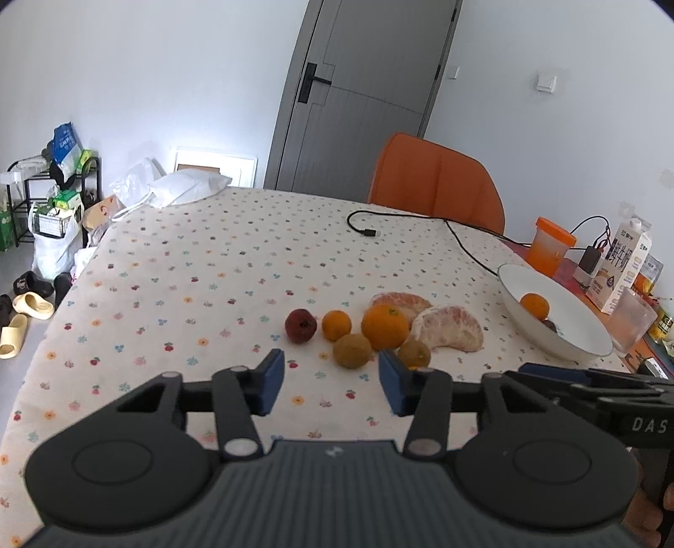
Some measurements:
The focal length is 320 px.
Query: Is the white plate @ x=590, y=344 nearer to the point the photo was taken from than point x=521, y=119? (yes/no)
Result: yes
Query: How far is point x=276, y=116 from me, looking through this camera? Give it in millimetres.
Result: 1525 millimetres
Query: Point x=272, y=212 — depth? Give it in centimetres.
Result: 45.3 centimetres
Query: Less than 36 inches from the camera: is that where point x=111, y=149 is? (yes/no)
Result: no
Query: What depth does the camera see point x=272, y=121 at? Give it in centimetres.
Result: 153.6 centimetres
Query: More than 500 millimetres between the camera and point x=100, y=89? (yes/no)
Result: yes
